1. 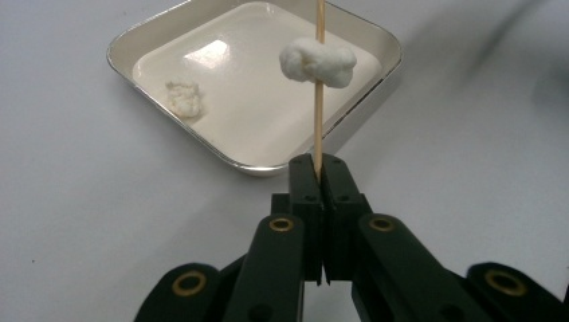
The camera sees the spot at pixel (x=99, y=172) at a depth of 15.3 centimeters.
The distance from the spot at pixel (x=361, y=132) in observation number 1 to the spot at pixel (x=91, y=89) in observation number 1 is 17.3 centimeters.
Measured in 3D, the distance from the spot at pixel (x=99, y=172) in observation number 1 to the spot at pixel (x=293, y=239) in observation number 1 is 13.4 centimeters.
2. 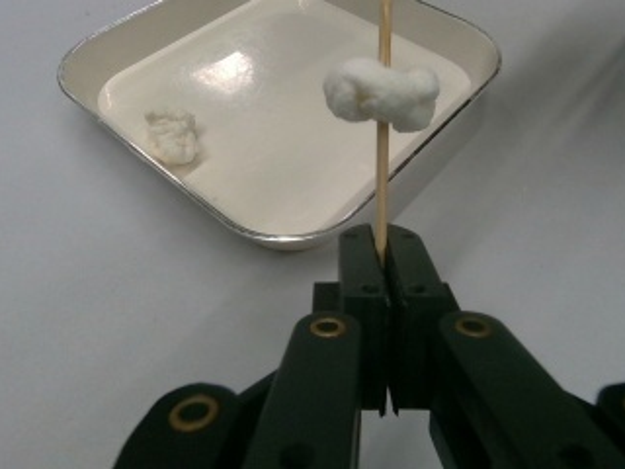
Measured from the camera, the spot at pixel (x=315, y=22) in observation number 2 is 22.5 centimeters away.
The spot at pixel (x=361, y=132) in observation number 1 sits 17.6 centimeters from the camera.
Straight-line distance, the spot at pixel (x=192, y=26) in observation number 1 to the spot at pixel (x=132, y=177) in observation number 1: 13.1 centimeters.
